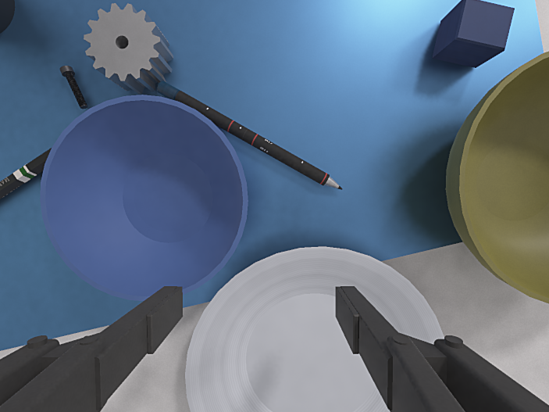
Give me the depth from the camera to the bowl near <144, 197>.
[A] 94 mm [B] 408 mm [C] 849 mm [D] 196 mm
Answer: D
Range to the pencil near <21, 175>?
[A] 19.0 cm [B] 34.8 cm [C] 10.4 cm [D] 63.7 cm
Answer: A
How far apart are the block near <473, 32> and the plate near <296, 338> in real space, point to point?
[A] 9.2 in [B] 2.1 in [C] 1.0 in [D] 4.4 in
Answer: A
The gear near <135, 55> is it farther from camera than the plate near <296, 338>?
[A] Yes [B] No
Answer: B
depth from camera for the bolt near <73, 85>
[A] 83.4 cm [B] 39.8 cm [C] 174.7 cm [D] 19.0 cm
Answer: D
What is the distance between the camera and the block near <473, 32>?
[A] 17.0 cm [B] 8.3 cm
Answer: A
